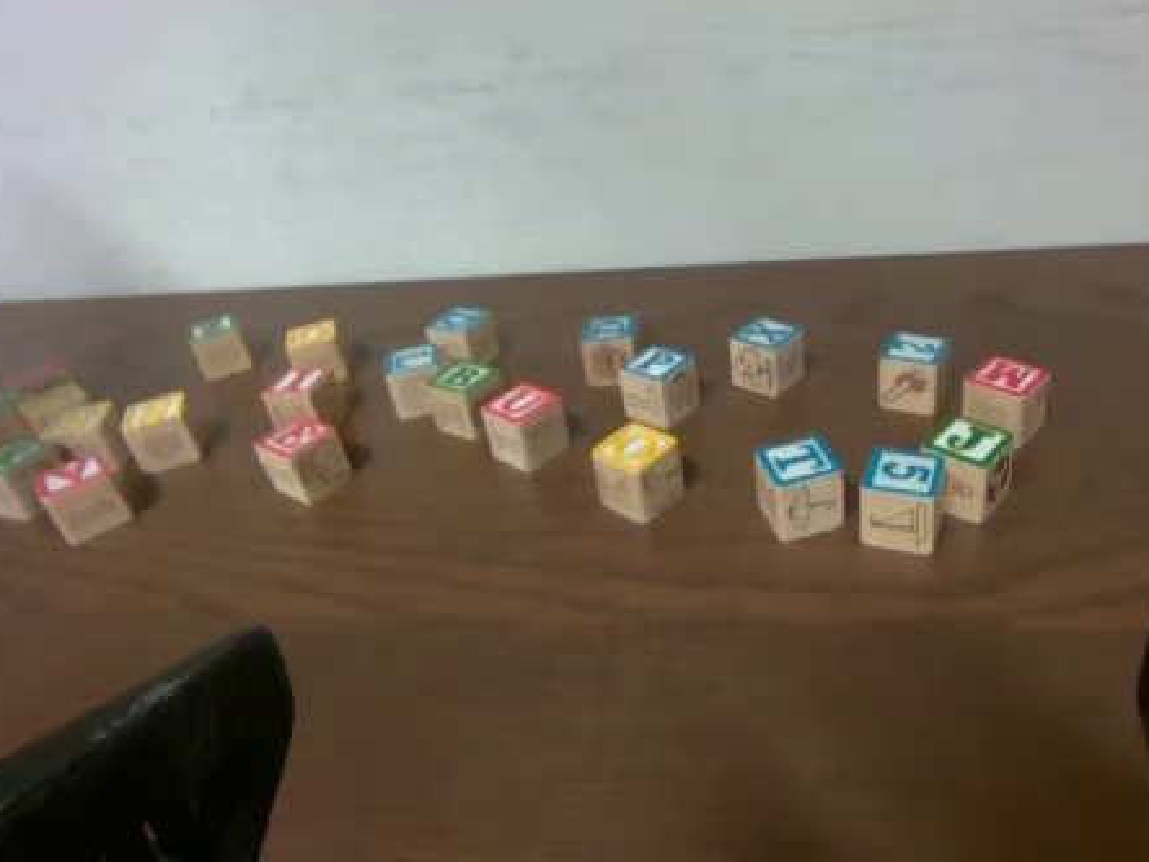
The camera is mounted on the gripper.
Operator: Where along the depth axis is the red-faced cube at pixel <526, 423>, counting from the camera?
(1) 0.60 meters (2) 0.87 meters (3) 0.41 meters
Robot: 3
Operator: Is the width of the red-faced cube at pixel <526, 423> above 0.02 meters?
(1) Yes (2) No
Robot: 1
